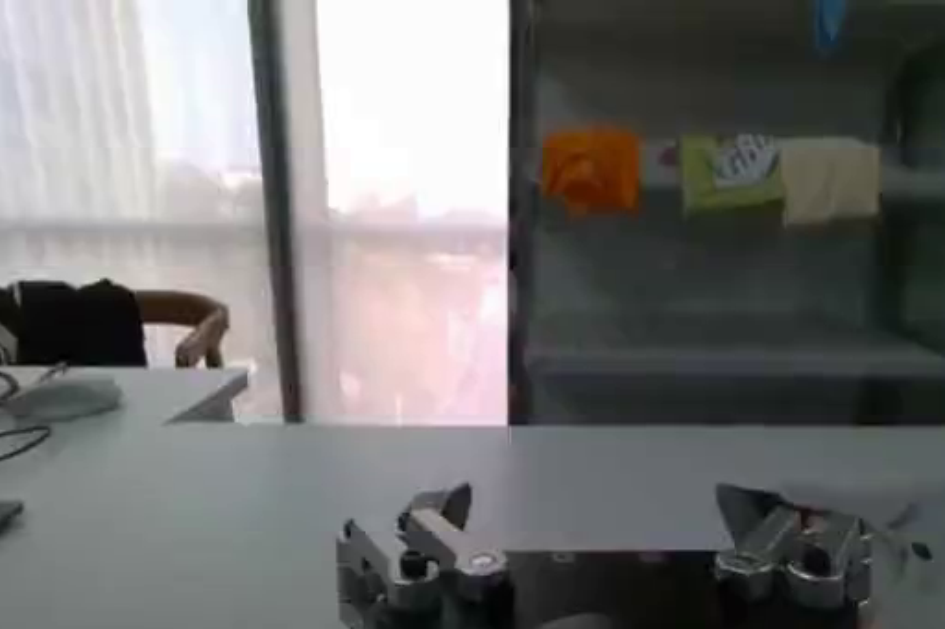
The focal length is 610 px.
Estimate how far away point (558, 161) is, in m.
1.12
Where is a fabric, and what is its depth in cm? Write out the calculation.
Position in the image: (829, 163)
Edge pixels: (830, 139), (833, 220)
Size in pixels = √((833 − 830)² + (220 − 139)²) = 81 px
Actual size ≈ 15.2 cm
Distance from the camera = focal length × actual size / size in pixels = 610 × 15.2 / 81 = 114.5 cm
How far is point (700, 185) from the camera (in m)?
1.13
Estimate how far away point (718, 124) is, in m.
1.51
